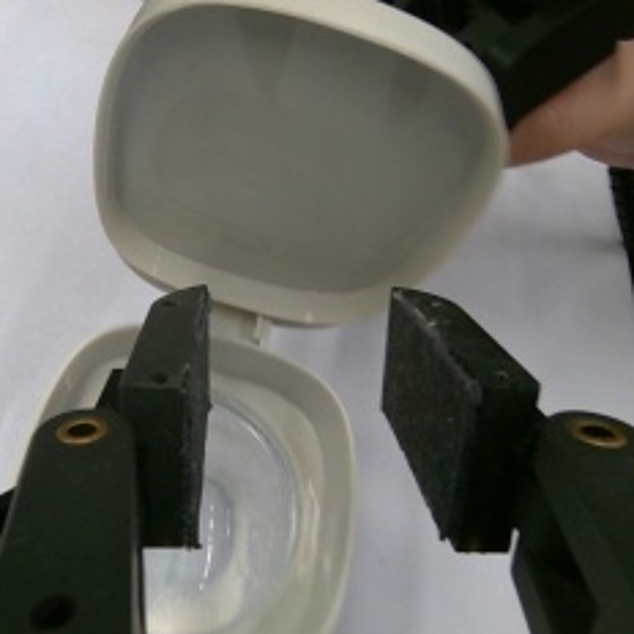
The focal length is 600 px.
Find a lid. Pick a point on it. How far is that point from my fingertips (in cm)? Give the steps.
Where the fingertips would meet: pixel (293, 338), depth ≈ 11.2 cm
Lid: pixel (301, 129), depth ≈ 11.0 cm
Ahead = object depth − fingertip depth = 11.0 − 11.2 = -0.2 cm
Right of the fingertips ≈ 0.2 cm
Down from the fingertips ≈ -3.9 cm
Total distance = √(ahead² + right² + down²) = √((-0.2)² + 0.2² + (-3.9)²) = 3.9 cm
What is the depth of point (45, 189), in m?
0.278
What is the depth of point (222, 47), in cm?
10.1
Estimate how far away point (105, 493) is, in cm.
6.5
